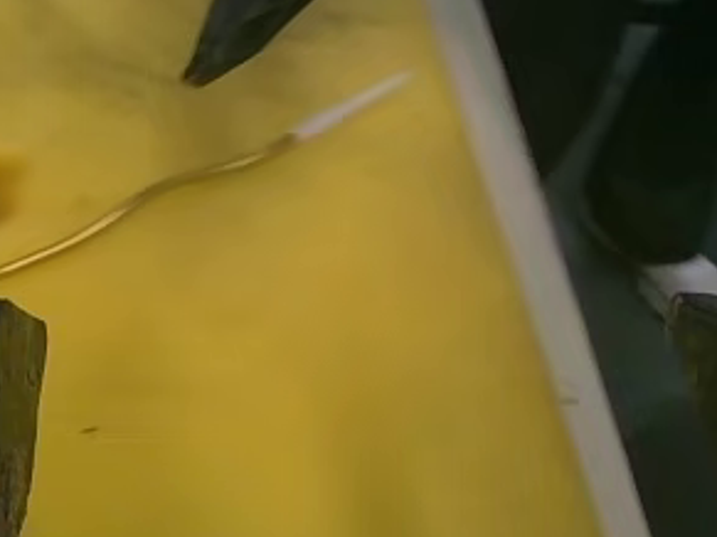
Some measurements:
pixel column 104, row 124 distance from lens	27.7 cm
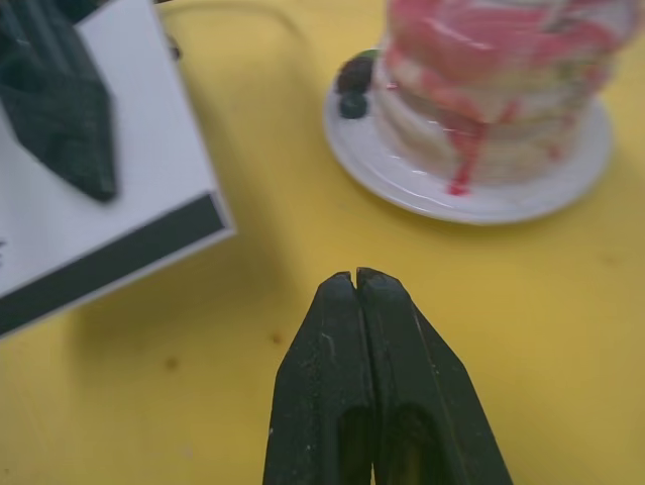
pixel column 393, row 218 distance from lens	16.4 cm
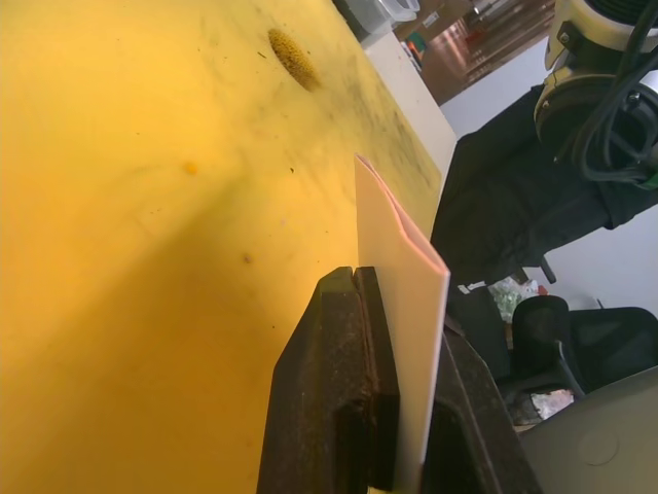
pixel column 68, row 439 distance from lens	8.2 cm
